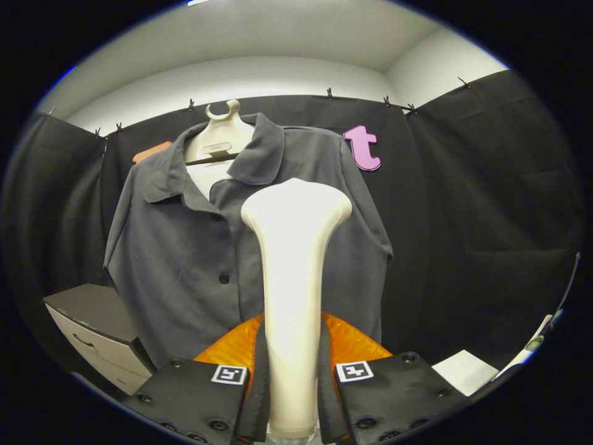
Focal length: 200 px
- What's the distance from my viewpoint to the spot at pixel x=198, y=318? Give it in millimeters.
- 238 mm.
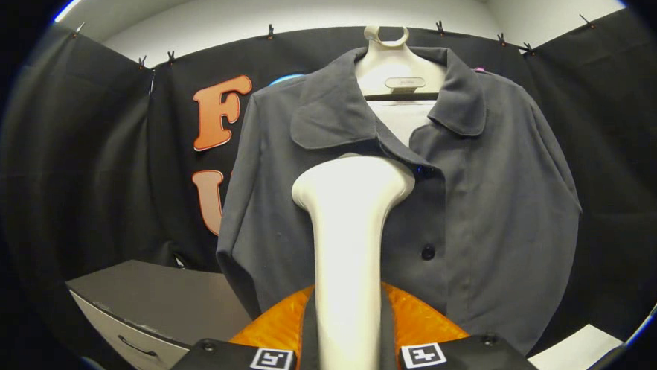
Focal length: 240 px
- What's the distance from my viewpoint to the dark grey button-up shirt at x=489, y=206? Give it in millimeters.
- 225 mm.
